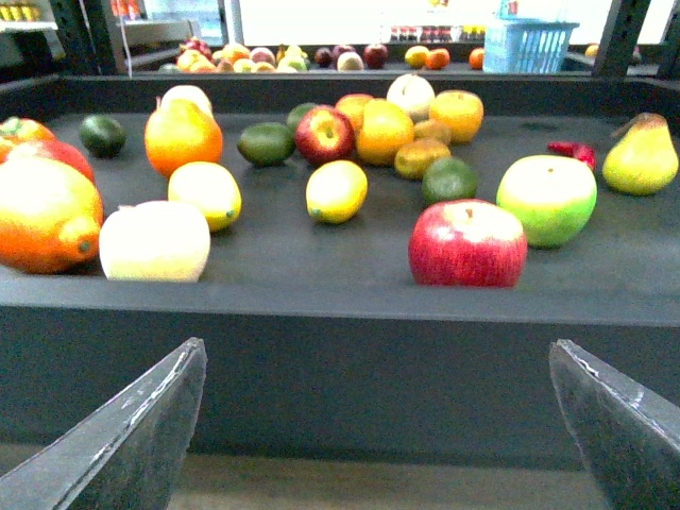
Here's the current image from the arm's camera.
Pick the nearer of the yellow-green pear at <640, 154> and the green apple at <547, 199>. The green apple
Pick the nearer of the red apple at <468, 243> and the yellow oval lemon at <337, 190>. The red apple
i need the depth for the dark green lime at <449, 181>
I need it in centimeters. Approximately 45.3 cm
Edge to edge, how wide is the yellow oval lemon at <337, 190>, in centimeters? Approximately 6.5 cm
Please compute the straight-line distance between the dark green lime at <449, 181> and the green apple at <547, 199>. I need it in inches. Approximately 4.6 in
